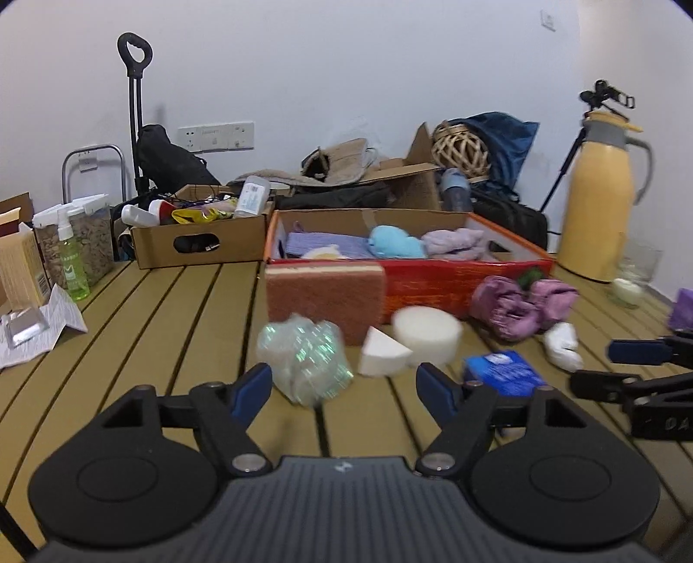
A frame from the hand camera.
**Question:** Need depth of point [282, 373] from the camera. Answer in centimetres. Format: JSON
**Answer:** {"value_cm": 20.9}

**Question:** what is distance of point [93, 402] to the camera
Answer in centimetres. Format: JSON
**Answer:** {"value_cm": 19.0}

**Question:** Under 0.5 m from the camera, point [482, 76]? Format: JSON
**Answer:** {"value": false}

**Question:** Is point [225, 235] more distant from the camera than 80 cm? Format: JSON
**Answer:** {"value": false}

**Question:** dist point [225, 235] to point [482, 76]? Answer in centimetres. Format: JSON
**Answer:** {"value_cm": 106.8}

